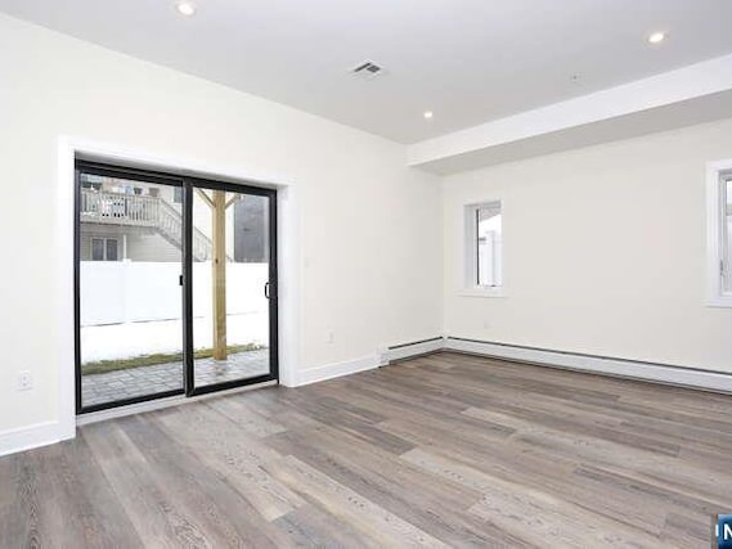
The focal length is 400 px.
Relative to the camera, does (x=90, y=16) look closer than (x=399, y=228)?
Yes

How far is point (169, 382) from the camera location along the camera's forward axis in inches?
152

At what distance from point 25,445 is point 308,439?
6.26 ft

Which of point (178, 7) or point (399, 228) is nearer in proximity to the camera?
point (178, 7)

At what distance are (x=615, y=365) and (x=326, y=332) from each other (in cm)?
329

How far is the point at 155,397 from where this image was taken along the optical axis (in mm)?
3667

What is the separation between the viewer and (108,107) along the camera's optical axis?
3.21 metres

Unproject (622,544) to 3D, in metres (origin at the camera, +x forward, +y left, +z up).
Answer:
(1.70, -1.11, -1.17)

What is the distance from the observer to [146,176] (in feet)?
11.8

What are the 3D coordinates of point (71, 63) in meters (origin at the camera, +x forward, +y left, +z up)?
(3.06, 2.17, 1.56)

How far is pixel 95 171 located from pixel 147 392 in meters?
1.94

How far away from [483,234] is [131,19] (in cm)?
484

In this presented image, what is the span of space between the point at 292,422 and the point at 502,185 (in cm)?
413

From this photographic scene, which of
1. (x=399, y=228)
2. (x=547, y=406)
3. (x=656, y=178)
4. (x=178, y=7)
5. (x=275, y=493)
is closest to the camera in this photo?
(x=275, y=493)

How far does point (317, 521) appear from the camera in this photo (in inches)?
76.5

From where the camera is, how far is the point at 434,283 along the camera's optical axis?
607 centimetres

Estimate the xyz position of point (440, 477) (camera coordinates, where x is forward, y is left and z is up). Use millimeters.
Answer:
(2321, -437, -1180)

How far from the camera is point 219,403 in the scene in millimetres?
3754

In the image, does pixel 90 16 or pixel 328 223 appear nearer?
pixel 90 16

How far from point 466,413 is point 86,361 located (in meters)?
3.18

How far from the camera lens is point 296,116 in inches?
172

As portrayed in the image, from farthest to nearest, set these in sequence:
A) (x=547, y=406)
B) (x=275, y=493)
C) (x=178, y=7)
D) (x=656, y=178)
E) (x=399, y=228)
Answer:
(x=399, y=228) > (x=656, y=178) > (x=547, y=406) > (x=178, y=7) > (x=275, y=493)

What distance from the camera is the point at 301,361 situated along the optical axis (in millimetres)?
4366
